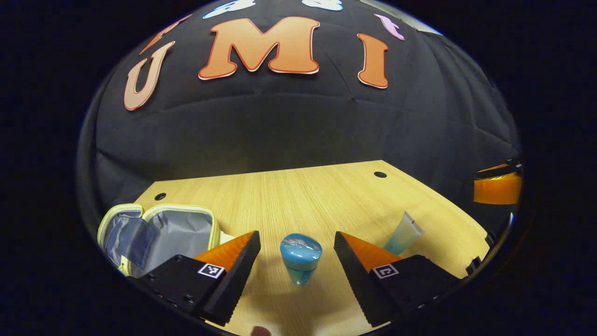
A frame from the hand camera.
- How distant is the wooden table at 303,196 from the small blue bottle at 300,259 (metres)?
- 0.34 m
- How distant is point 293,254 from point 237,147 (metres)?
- 0.49 m
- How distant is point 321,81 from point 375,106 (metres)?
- 0.29 m
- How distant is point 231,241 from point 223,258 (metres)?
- 0.03 m
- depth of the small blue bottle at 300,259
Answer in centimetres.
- 10 cm
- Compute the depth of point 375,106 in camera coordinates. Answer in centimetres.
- 56 cm
